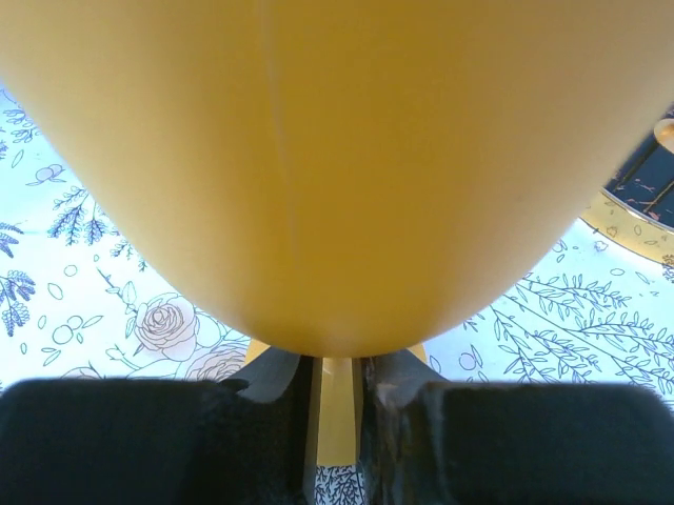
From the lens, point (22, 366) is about 0.163 m away.
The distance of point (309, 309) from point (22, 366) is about 0.160 m.
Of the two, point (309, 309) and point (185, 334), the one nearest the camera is point (309, 309).
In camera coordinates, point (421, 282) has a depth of 0.061 m.
